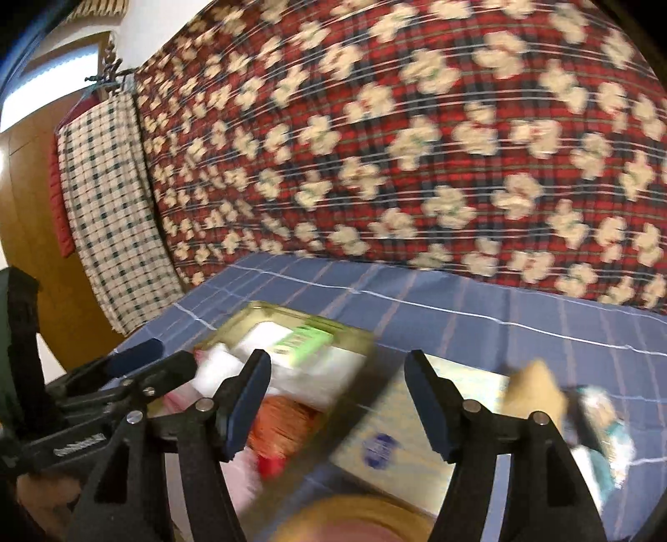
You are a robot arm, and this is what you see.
Operator: What's the camera depth reading for the point at [302, 186] (cm)? Leave out the unit.
Robot: 45.0
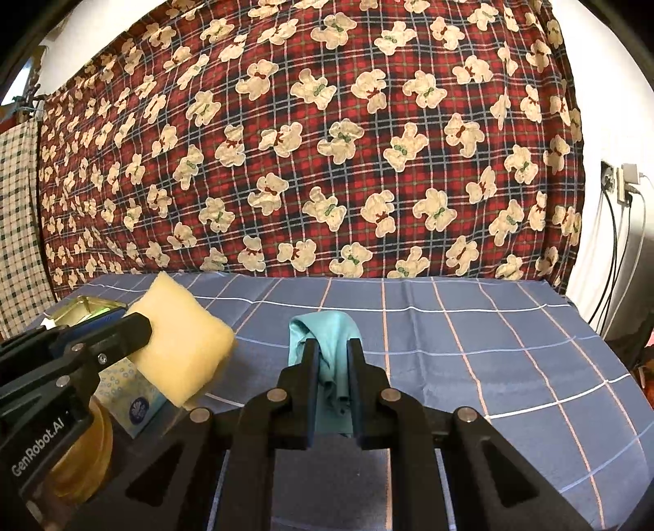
Operator: What's the camera depth reading for the point at [398, 134] (cm)? Leave out the unit.
Robot: 33.6
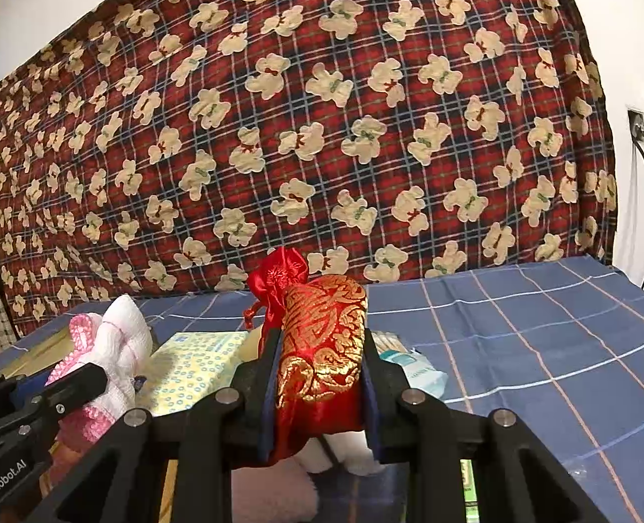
Operator: What's the camera depth reading for the point at [441, 178] (cm)? Leave out the unit.
Robot: 44.5
